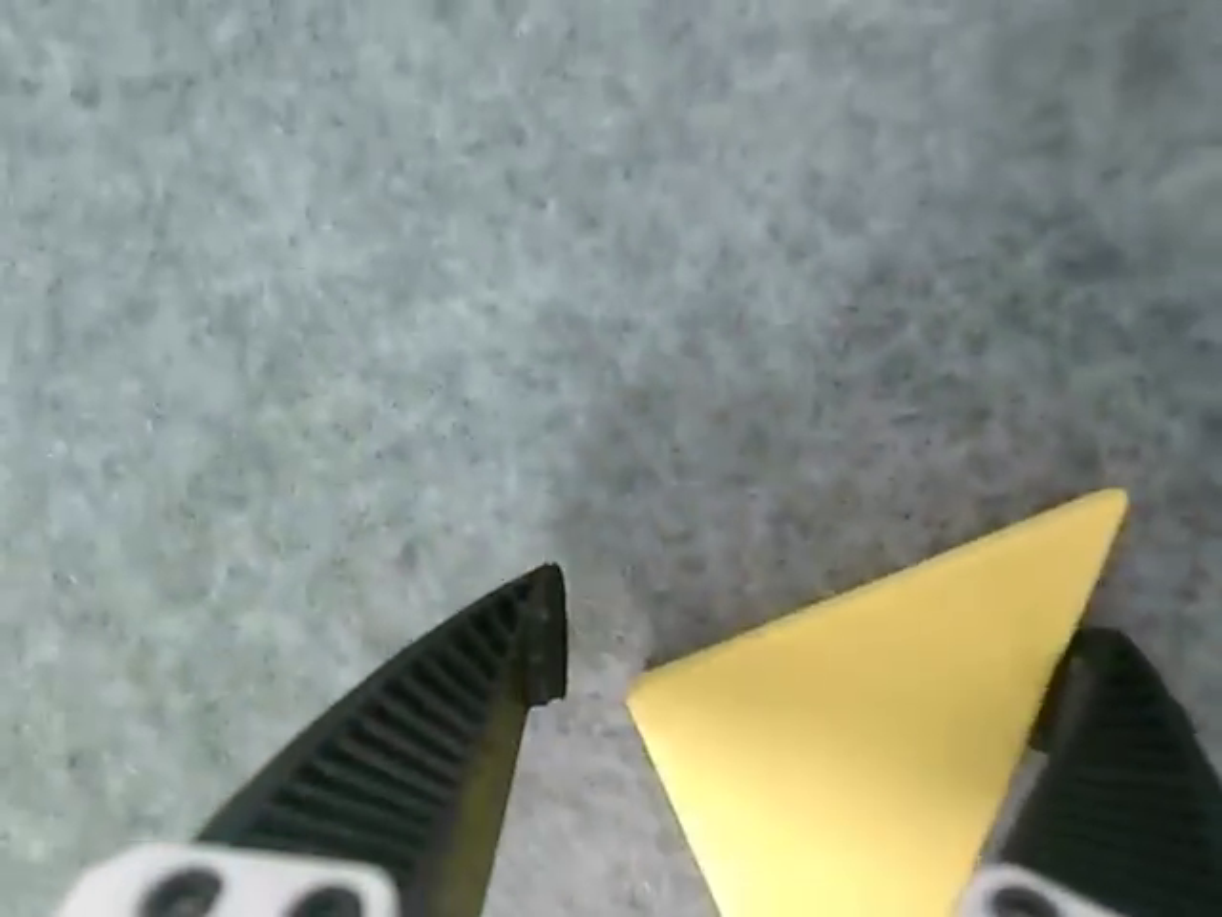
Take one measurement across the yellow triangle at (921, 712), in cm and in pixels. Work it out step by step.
Physical size ≈ 3.6 cm
Edges: (870, 584), (977, 850)
Size in pixels = √((977 − 870)² + (850 − 584)²) = 287 px
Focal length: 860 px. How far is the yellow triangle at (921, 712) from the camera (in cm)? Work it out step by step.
Distance = focal length × physical size / size in pixels = 860 × 3.6 / 287 = 10.8 cm
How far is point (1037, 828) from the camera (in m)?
0.081
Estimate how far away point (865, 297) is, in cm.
11.4
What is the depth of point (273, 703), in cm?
14.2
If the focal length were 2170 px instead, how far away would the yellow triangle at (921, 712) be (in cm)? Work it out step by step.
Distance = focal length × physical size / size in pixels = 2170 × 3.6 / 287 = 27.2 cm
